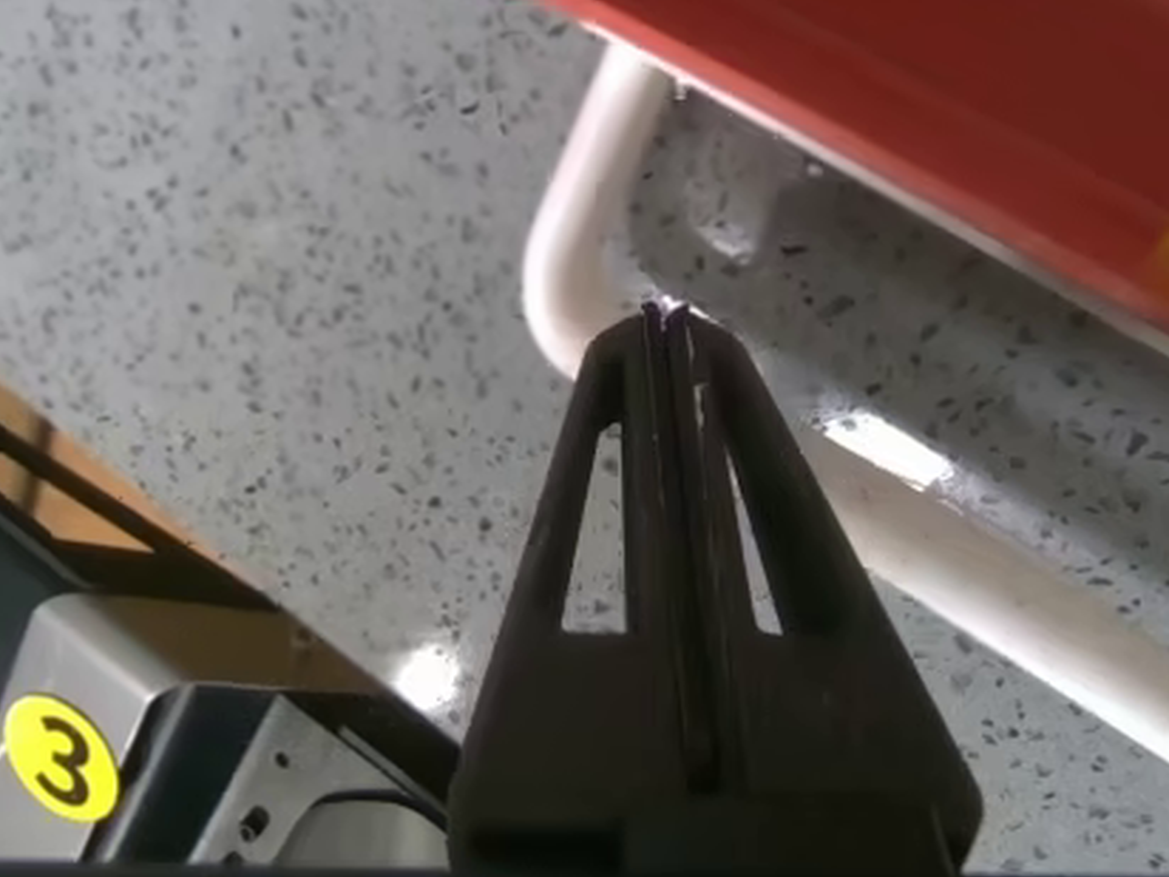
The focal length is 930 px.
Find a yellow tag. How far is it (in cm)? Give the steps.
Pixel: (63, 762)
Edges: (10, 707), (110, 807)
Size in pixels = sqrt((110 - 10)^2 + (807 - 707)^2) = 141 px
Physical size ≈ 4.9 cm
Depth = focal length * physical size / size in pixels = 930 * 4.9 / 141 = 32.3 cm
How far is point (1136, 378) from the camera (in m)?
0.138
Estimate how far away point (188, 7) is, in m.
0.180
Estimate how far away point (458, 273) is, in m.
0.176
